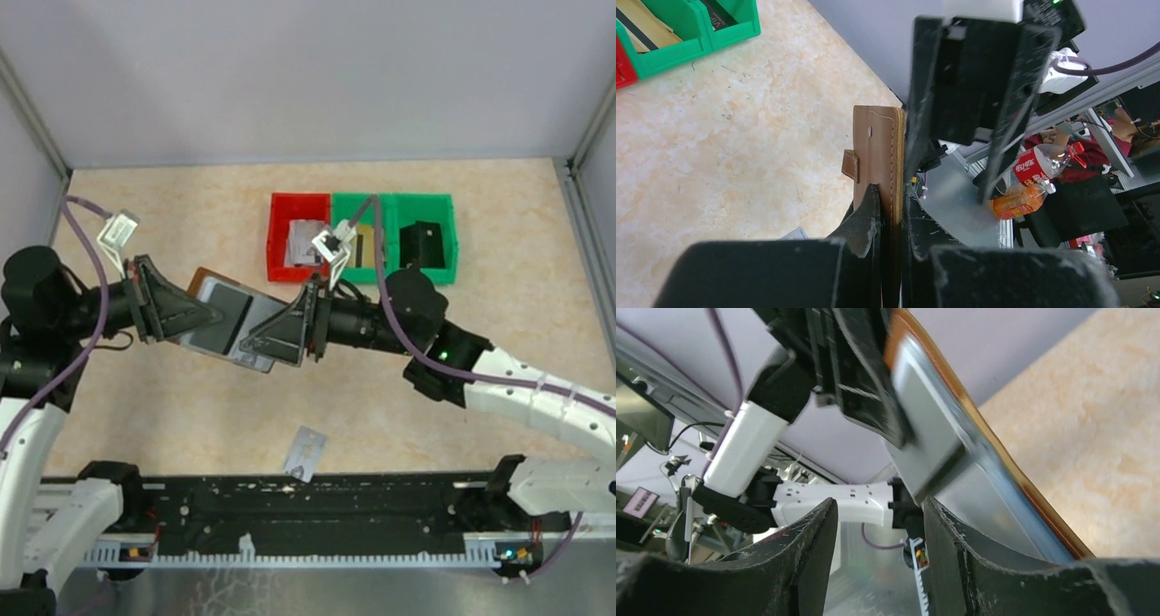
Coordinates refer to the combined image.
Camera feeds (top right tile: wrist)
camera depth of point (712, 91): 455mm.
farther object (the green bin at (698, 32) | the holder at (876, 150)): The green bin.
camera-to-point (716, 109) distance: 445mm.
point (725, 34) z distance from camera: 465mm.
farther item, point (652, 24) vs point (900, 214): Point (652, 24).
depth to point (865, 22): 810mm.
